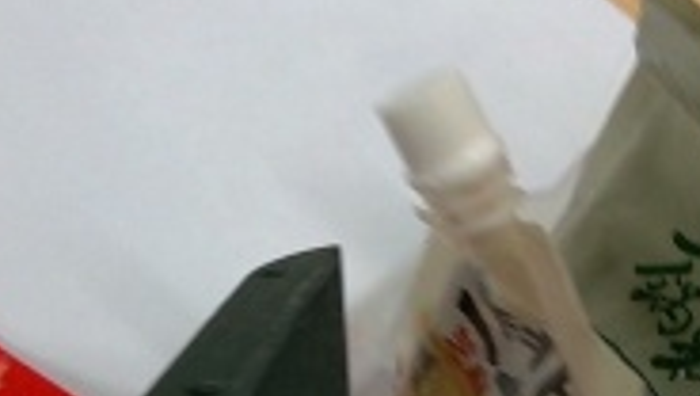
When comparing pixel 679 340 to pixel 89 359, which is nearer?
pixel 679 340

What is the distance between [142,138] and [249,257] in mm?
61

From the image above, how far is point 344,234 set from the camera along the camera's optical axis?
314mm

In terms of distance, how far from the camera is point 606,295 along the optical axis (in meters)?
0.236

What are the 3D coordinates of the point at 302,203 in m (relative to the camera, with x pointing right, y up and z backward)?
(-0.016, -0.002, -0.319)

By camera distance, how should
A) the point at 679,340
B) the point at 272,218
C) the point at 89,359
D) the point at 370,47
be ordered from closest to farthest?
the point at 679,340, the point at 89,359, the point at 272,218, the point at 370,47

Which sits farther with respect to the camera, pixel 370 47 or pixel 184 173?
pixel 370 47

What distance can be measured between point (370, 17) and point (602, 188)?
169 mm

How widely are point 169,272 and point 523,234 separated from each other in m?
0.187

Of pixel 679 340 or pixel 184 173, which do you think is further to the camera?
pixel 184 173

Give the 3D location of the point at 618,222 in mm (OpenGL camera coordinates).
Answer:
(77, -7, -230)

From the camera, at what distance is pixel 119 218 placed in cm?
30.8

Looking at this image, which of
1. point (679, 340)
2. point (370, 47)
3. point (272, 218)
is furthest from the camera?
point (370, 47)

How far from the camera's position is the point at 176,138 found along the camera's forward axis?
32.7 centimetres

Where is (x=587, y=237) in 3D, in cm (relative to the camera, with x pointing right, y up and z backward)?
(7.0, -1.2, -23.7)

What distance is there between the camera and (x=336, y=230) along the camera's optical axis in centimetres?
31.5

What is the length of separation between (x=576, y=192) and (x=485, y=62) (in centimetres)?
13.4

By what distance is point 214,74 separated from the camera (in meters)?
0.344

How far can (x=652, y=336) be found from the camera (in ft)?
0.749

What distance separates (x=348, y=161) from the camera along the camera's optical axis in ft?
1.084

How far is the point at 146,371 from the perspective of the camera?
281mm

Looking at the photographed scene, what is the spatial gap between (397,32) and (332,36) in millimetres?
28

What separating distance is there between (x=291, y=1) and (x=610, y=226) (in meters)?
0.190
